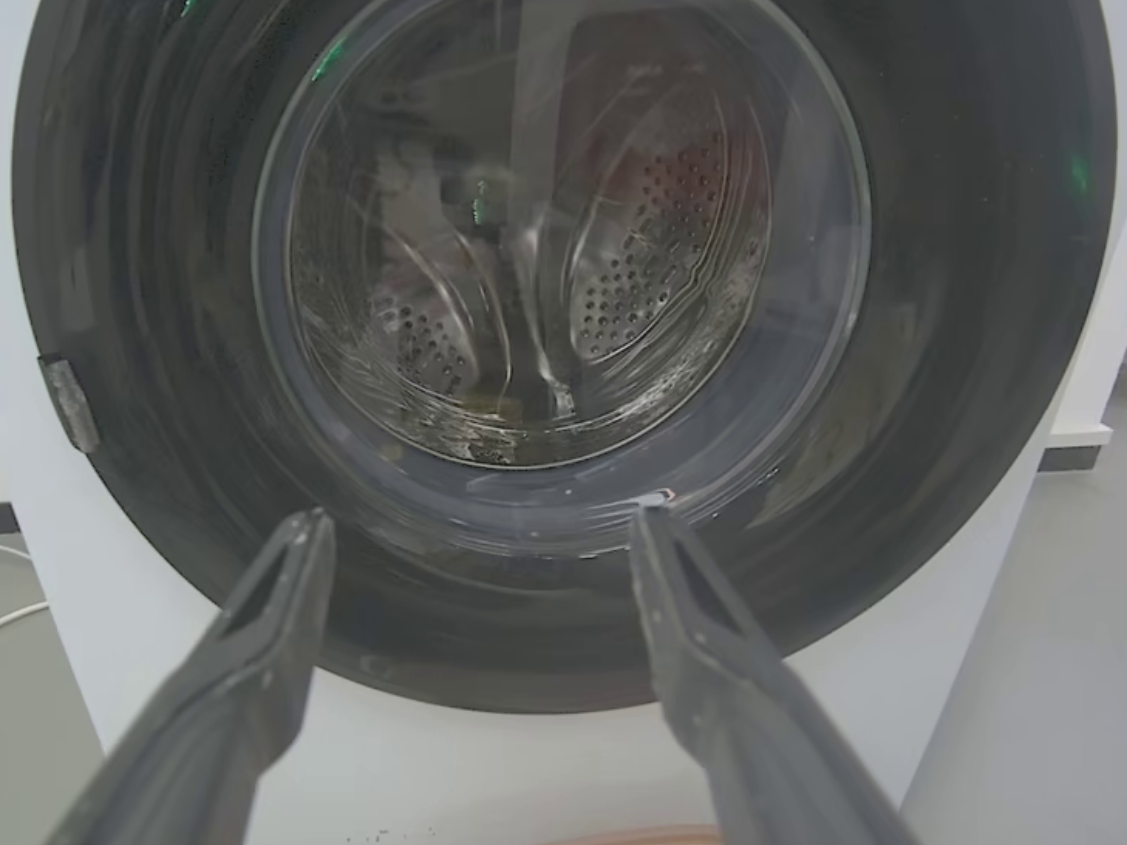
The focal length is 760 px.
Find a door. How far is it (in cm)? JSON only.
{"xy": [132, 263], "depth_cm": 34.1}
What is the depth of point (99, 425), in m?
0.368
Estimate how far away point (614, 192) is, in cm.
41.1
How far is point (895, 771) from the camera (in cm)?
59.8
